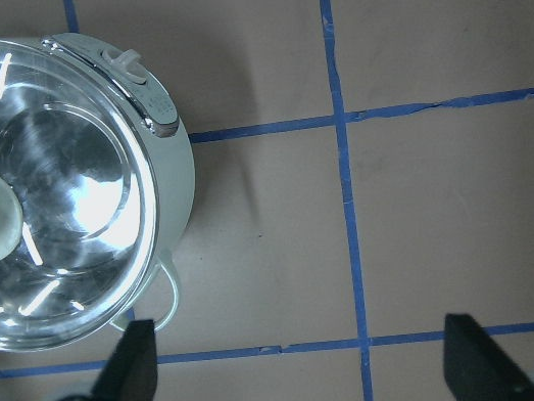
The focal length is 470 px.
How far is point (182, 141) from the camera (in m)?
0.410
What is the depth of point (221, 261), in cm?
48.8
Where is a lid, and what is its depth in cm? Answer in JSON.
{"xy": [46, 207], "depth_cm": 44.8}
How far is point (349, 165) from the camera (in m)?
0.459
